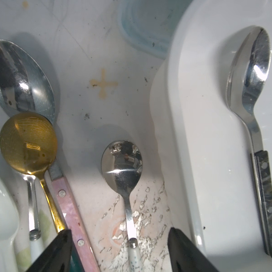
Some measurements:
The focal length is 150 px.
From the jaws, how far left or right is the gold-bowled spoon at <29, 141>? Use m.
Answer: left: 0.069
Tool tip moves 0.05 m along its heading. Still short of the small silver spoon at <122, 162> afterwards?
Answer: No.
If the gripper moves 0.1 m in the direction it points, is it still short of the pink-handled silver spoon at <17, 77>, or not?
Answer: No.
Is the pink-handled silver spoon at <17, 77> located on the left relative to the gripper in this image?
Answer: Yes.
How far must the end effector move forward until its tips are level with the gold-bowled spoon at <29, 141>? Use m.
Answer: 0.040
